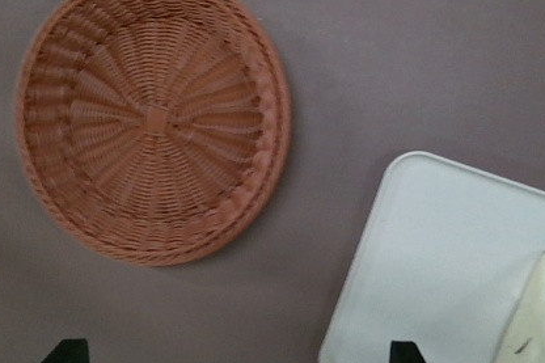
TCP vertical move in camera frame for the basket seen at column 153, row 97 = up
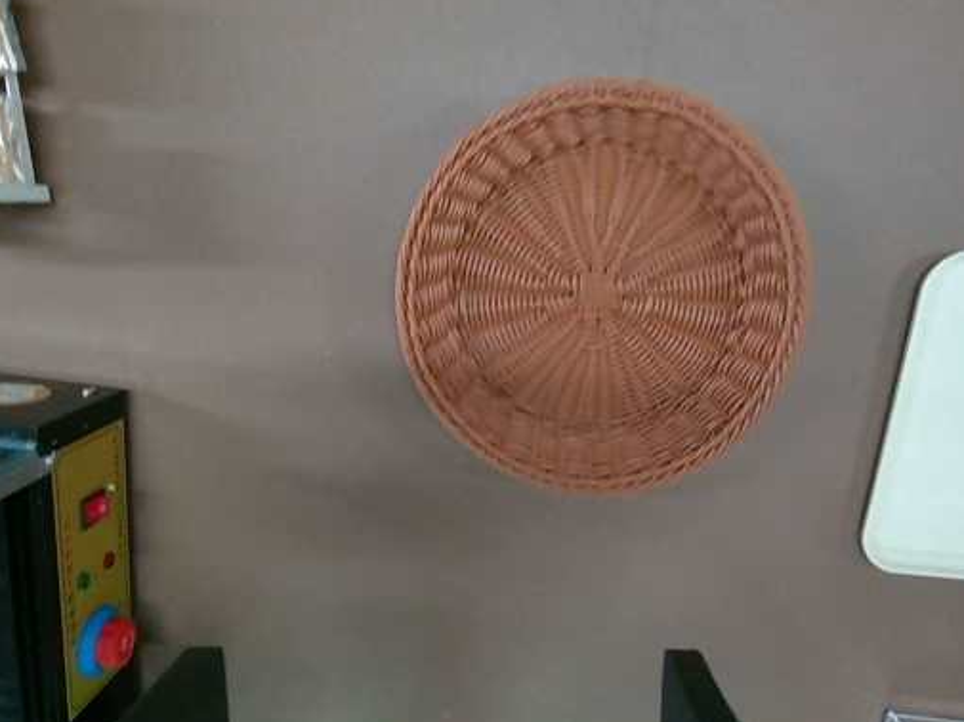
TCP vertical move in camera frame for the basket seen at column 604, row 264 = up
